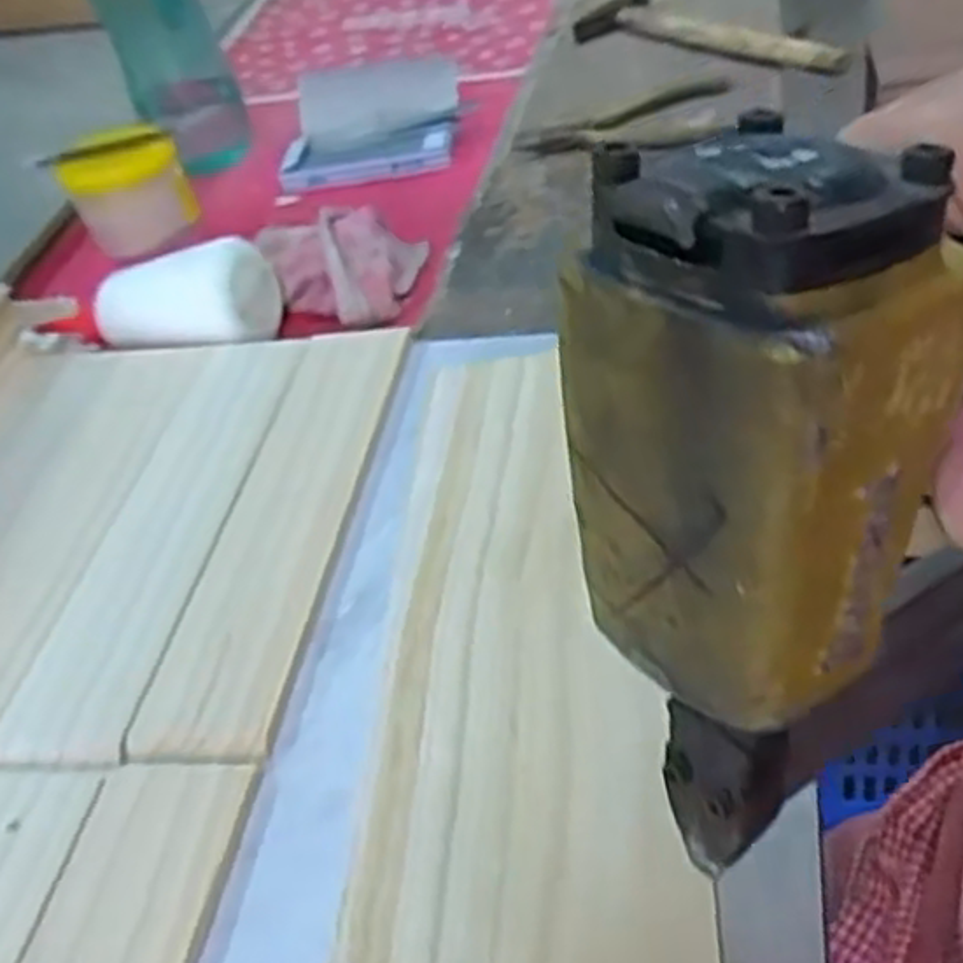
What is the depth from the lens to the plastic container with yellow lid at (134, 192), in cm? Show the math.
Edge pixels: (94, 134), (155, 255)
Actual size parallel to the image plane ≈ 9.3 cm
Apparent size = sqrt((155 - 94)^2 + (255 - 134)^2) = 136 px
Focal length ≈ 1100 px
Depth = focal length * actual size / apparent size = 1100 * 9.3 / 136 = 75.2 cm
